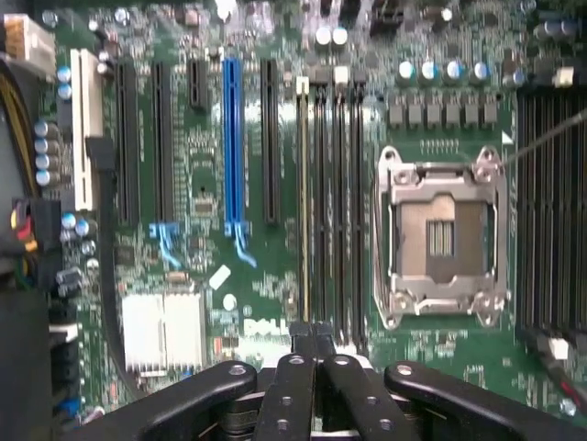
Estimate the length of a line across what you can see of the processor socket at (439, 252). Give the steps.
Physical span ≈ 8.4 cm
Edges: (439, 163), (440, 314)
Apparent span = √((440 - 439)² + (314 - 163)²) = 151 px
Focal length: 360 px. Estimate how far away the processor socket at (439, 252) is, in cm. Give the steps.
Distance from the camera = focal length × physical span / apparent span = 360 × 8.4 / 151 = 20.0 cm
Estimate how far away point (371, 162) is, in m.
0.20
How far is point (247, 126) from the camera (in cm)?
20.6
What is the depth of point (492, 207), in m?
0.20
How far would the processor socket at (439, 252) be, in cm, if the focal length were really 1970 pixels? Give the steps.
Distance from the camera = focal length × physical span / apparent span = 1970 × 8.4 / 151 = 109.6 cm
